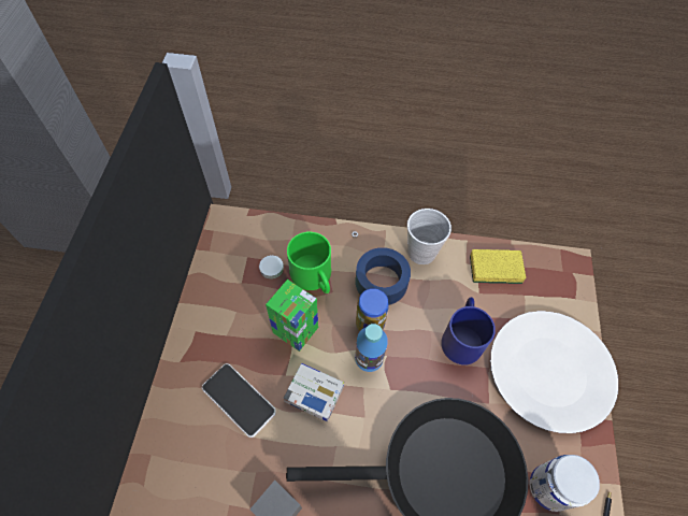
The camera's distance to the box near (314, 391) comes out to 962 mm.
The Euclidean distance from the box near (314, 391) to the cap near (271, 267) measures 289 mm.
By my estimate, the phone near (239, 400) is 970 mm from the camera.
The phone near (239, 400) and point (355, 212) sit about 1217 mm from each other.
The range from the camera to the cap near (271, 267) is 1108 mm.
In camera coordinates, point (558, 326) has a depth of 1052 mm.
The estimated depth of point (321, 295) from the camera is 1093 mm.
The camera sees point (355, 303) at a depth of 1084 mm.
